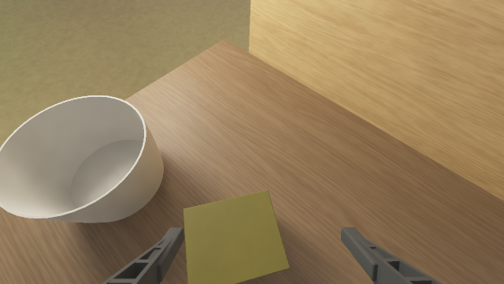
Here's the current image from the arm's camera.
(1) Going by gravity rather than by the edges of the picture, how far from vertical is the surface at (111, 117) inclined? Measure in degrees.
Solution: 6
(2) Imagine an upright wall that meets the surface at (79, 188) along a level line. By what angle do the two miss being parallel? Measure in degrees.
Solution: 90
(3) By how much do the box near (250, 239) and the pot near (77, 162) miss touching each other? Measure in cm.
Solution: 7.9
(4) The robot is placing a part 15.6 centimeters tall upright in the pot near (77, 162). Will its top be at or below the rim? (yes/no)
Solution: no
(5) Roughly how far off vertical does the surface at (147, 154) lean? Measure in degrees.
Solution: 3
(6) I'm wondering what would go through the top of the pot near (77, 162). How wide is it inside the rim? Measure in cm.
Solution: 17.8
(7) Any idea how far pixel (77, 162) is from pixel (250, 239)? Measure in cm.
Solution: 34.9
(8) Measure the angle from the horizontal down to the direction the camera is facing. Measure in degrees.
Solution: 59
